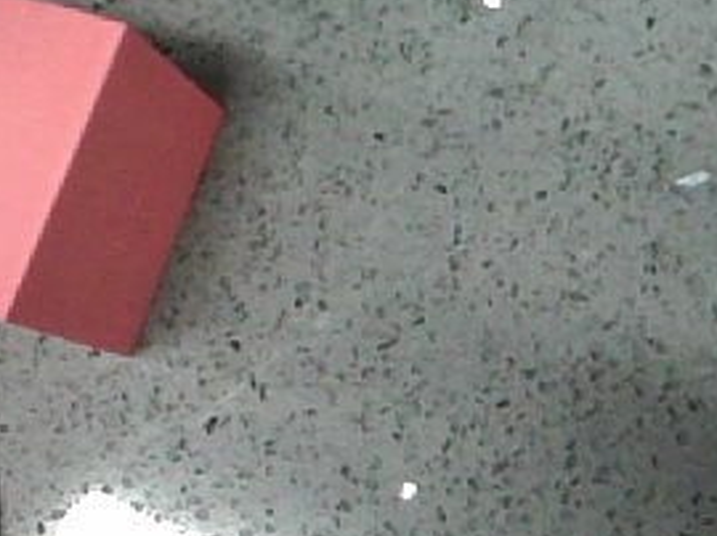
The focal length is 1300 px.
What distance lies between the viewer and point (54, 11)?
0.26 metres

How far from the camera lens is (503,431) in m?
0.28

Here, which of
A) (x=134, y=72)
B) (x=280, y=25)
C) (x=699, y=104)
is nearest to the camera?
(x=134, y=72)

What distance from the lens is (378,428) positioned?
28.8 centimetres

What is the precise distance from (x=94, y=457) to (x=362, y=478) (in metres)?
0.06

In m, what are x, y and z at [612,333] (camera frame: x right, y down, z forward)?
(0.054, 0.013, 0.280)

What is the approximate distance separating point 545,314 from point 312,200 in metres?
0.06

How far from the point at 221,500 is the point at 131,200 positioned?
69 millimetres

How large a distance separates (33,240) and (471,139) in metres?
0.10

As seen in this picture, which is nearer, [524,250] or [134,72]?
[134,72]

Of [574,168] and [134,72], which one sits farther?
[574,168]

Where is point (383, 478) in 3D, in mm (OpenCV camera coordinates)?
(5, 45, 286)

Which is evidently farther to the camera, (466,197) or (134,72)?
(466,197)

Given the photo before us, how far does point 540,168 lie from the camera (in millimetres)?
290

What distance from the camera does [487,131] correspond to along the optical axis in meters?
0.29

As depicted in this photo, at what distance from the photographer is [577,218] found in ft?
0.94

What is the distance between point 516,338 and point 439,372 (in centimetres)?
1.8

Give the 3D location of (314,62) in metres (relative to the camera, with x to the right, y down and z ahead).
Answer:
(-0.010, -0.049, 0.306)

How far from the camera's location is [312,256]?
0.978 feet

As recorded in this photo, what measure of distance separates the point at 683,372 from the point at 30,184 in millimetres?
138

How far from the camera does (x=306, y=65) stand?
1.006ft

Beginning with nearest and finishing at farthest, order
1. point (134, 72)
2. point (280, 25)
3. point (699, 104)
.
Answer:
1. point (134, 72)
2. point (699, 104)
3. point (280, 25)

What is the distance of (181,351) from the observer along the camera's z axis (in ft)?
0.99
